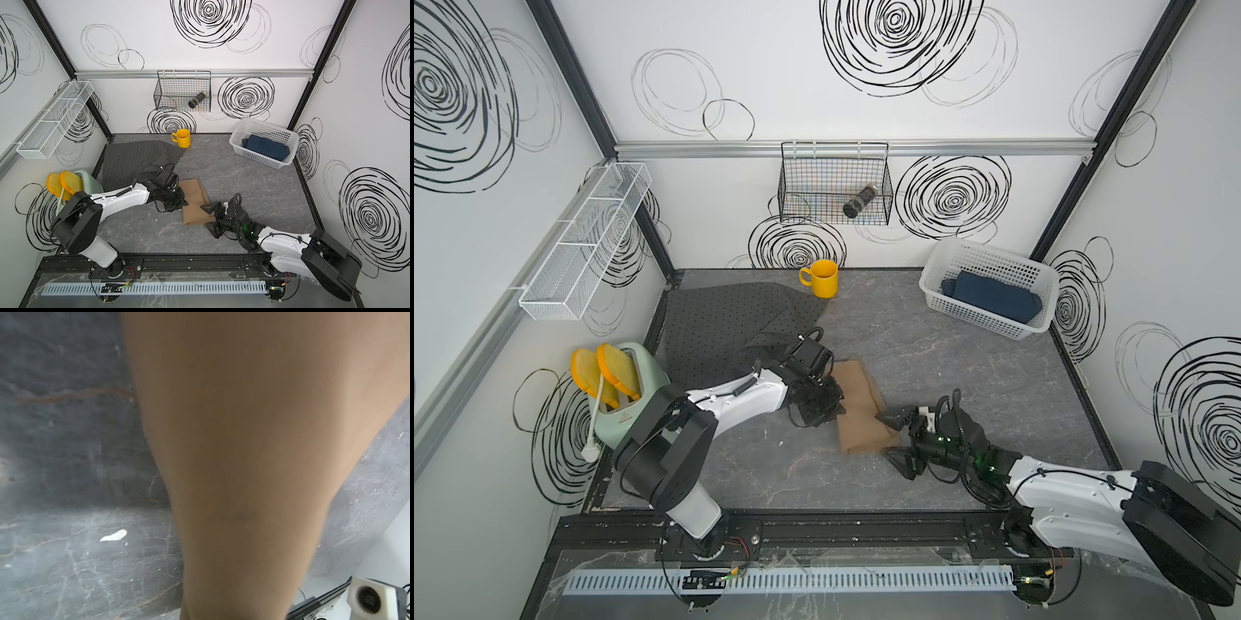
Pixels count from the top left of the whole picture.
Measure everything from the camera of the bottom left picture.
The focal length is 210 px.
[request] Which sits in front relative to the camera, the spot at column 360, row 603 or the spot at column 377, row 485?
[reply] The spot at column 360, row 603.
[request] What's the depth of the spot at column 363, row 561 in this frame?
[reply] About 52 centimetres.
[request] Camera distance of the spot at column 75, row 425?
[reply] About 8 centimetres.
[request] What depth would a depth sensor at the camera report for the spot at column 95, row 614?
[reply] About 12 centimetres.
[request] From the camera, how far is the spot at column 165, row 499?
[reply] About 11 centimetres.
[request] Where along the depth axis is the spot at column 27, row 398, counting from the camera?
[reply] About 7 centimetres.
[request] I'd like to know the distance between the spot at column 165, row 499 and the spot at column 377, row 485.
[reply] About 31 centimetres.
